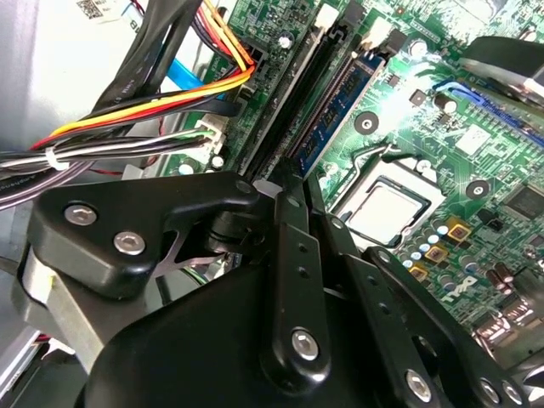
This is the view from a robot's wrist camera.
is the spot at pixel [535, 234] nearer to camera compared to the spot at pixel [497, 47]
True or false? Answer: false
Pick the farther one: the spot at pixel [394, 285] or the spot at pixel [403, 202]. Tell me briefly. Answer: The spot at pixel [403, 202] is the farther one.
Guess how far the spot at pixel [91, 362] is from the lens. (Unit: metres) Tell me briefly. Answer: I'd say 0.066 metres.
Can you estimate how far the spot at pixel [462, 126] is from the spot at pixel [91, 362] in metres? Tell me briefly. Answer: About 0.179 metres apart.
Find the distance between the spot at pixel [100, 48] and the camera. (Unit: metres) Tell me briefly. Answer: The spot at pixel [100, 48] sits about 0.173 metres away.
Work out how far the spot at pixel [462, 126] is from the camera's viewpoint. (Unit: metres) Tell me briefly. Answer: Its depth is about 0.166 metres.
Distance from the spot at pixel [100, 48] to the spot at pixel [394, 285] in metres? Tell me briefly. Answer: That's roughly 0.179 metres.
